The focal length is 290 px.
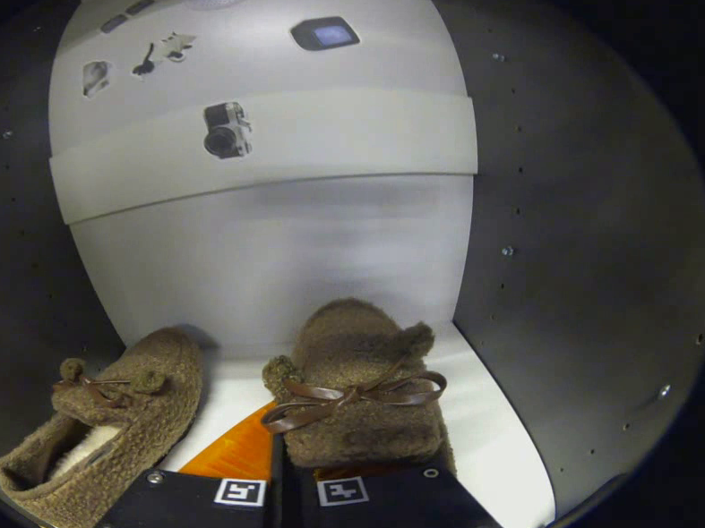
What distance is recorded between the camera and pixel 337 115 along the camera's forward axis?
0.604 ft

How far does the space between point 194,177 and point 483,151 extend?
0.218 metres

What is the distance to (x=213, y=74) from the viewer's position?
0.499 feet

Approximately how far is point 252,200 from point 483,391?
9.88 inches

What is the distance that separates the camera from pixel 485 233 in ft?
0.719

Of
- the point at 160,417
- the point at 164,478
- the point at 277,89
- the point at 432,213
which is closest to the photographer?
the point at 164,478

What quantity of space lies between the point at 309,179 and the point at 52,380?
0.923ft

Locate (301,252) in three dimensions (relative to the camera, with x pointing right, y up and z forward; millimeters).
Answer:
(-39, 10, 225)

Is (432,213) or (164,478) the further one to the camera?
(432,213)

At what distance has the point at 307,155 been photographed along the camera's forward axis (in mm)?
193

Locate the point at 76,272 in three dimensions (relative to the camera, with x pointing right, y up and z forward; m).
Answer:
(-0.243, -0.004, 0.177)

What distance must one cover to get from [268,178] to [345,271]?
103 millimetres

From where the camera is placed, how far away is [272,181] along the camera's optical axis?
0.645 ft

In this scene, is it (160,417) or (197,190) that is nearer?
(160,417)

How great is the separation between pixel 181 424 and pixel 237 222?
17.2 centimetres

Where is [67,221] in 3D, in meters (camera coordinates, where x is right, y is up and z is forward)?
(-0.244, 0.051, 0.165)

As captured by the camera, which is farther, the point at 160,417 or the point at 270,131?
the point at 270,131

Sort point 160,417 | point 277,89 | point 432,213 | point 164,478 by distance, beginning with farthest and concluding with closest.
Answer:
point 432,213, point 277,89, point 160,417, point 164,478

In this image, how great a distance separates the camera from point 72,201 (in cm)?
16.0

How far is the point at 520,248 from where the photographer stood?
0.596 ft

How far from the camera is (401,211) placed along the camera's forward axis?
0.224 meters

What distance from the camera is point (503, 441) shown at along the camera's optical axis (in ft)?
0.514

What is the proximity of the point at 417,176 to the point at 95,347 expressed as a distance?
33.5 cm
